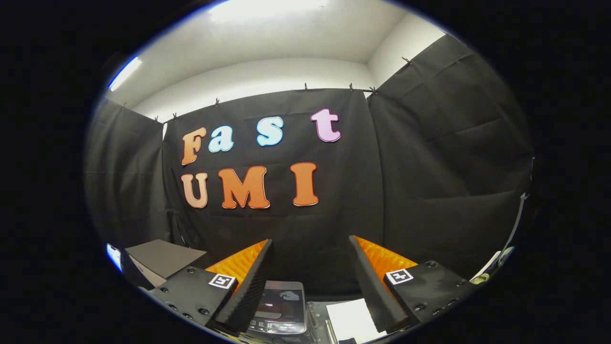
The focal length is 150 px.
Looking through the camera, the black wall near [429, 166] is about 69.0 cm away.
As far as I can tell, the point at [186, 160] is 98.5 cm from the camera.
In camera coordinates, the point at [187, 201] has a depth of 96.6 cm.
The point at [385, 83] is at a depth of 90.5 cm.
The Euclidean distance from the point at [356, 168] to the point at [385, 83] measures 84.8 cm.
